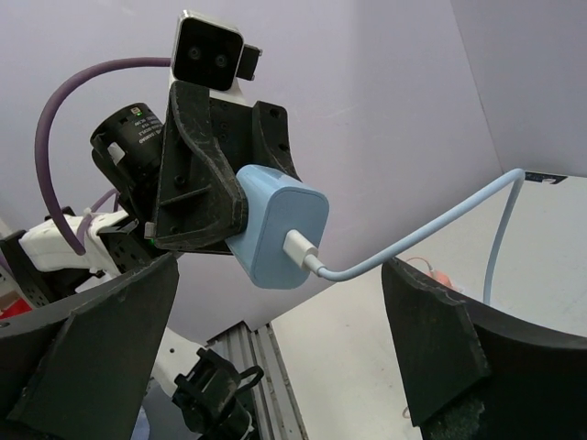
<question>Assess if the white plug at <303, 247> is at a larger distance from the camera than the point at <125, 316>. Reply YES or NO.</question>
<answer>YES</answer>
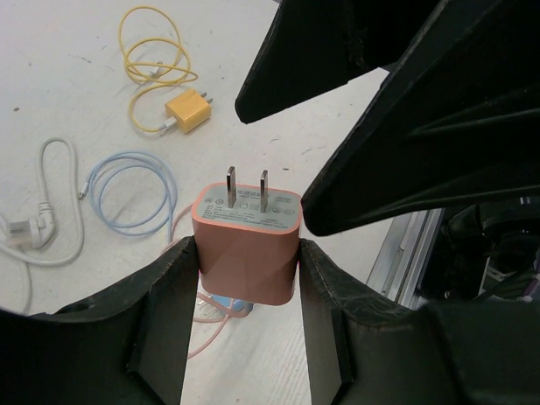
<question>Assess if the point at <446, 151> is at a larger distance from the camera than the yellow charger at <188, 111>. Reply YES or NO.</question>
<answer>NO</answer>
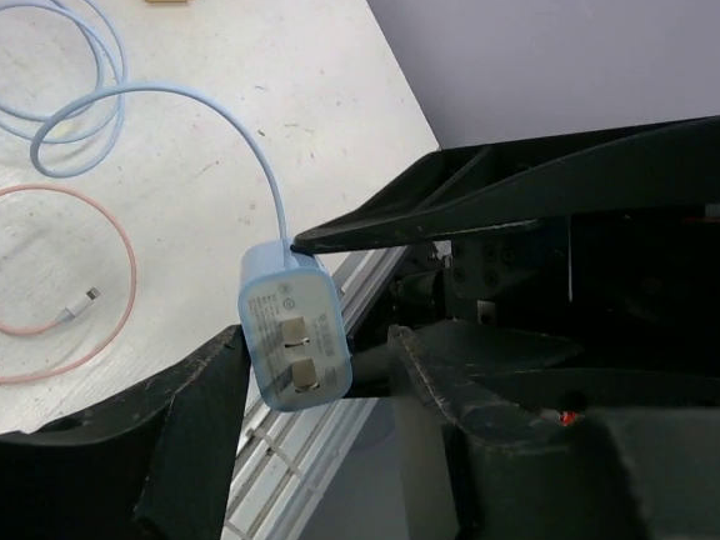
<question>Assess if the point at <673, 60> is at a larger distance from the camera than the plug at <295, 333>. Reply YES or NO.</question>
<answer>YES</answer>
